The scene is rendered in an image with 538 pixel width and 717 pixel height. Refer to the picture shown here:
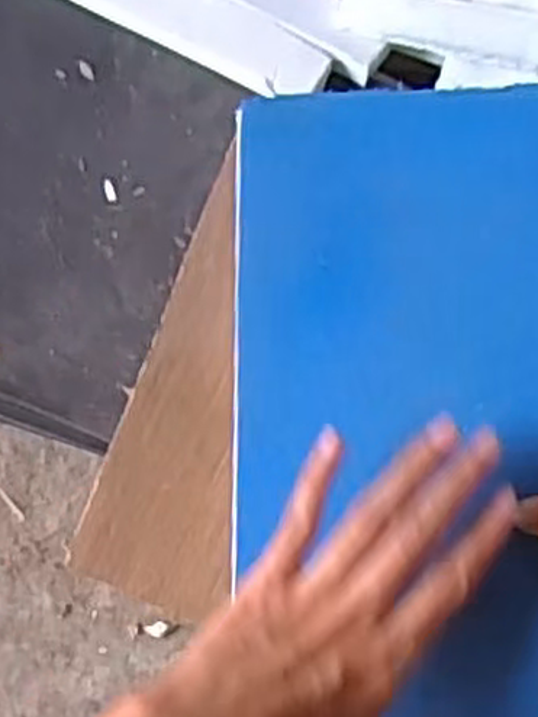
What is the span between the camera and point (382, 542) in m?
0.38

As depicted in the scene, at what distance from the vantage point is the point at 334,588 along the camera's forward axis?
37.1 centimetres

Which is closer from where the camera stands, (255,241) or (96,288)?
(255,241)

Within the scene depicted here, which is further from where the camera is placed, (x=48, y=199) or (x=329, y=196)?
(x=48, y=199)

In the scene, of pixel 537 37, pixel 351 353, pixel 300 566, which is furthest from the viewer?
pixel 537 37

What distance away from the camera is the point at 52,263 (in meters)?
0.49

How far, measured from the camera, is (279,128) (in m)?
0.45

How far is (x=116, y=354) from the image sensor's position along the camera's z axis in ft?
1.57

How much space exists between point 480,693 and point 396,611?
63 mm

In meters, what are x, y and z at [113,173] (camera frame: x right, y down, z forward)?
(-0.075, -0.087, 0.499)

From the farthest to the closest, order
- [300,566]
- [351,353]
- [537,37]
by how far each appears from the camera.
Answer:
[537,37] > [351,353] > [300,566]

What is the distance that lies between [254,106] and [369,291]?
9.5 cm

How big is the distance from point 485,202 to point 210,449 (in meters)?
0.16

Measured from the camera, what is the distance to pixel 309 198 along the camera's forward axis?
1.471 feet

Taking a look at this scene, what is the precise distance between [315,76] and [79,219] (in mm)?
128

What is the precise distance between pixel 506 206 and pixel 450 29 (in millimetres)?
91

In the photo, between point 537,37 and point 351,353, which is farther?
point 537,37

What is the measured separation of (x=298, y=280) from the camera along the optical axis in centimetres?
43.8

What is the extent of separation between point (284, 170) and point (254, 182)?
0.045ft

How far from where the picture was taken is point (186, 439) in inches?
17.89

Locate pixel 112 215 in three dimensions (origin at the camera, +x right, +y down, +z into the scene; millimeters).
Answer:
(-75, -67, 495)

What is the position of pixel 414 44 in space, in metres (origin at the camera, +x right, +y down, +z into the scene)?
(0.065, -0.141, 0.493)

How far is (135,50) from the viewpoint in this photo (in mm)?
507
